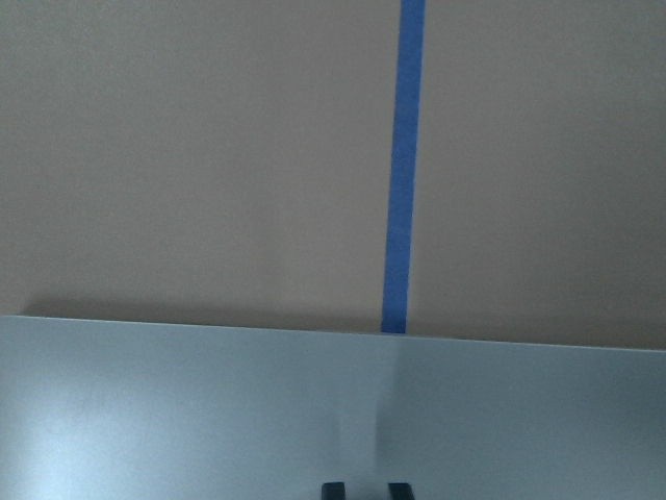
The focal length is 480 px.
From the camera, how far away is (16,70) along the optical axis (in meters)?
0.202

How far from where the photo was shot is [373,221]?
0.200 metres

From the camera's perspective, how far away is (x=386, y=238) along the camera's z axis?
7.88 inches

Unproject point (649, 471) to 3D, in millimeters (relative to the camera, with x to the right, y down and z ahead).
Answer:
(126, 87, 190)

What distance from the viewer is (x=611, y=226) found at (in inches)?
7.85

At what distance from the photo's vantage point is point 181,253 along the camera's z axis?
0.659 feet

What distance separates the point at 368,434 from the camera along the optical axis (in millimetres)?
190

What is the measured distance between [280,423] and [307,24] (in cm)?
16.3

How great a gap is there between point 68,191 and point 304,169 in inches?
3.91

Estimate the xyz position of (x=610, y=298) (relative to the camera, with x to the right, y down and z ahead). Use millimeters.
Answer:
(115, 19, 199)

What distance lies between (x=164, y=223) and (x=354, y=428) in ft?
0.372

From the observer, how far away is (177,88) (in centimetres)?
20.2

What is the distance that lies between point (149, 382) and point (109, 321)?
2.9 cm

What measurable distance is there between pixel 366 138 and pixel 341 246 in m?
0.046

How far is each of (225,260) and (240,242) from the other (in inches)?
0.40

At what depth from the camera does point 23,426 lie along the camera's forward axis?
0.190m

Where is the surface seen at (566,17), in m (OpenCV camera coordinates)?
(0.097, -0.098, 0.200)

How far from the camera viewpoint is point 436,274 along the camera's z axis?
20.0 centimetres
